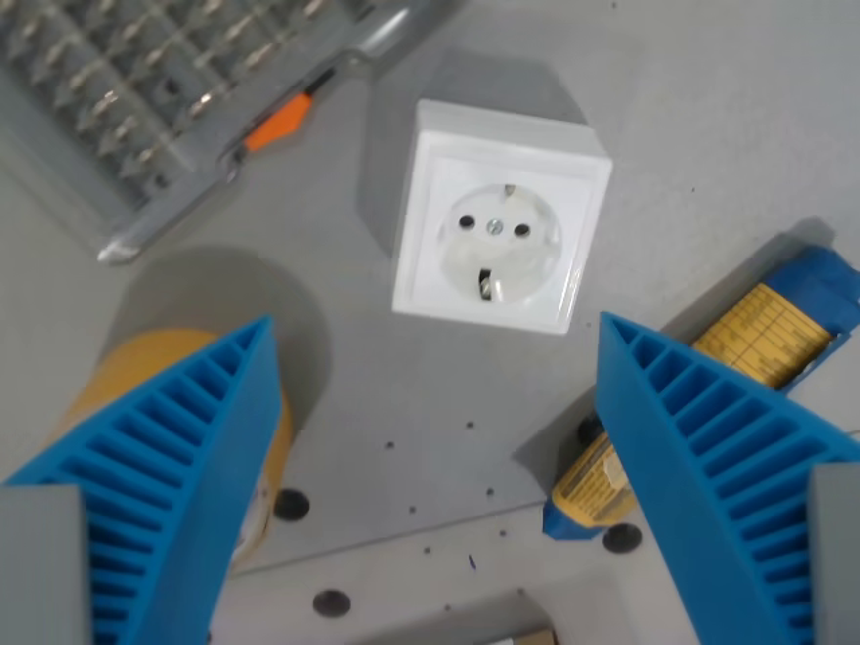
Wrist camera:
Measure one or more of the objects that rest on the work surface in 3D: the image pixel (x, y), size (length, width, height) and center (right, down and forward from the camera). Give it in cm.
- white power socket: [499, 222]; [6.2, 6.1, 5.0]; [2.1, -3.8, 28.0] cm

